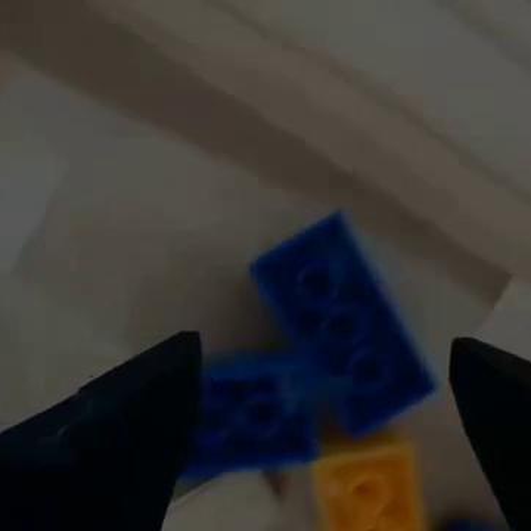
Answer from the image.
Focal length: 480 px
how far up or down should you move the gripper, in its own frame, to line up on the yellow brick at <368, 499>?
Shift 7.0 cm down.
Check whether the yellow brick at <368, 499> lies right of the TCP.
yes
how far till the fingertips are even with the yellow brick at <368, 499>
Estimated 2.4 cm.
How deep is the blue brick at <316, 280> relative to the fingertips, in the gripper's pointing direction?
Roughly 4.3 cm ahead of the tips.
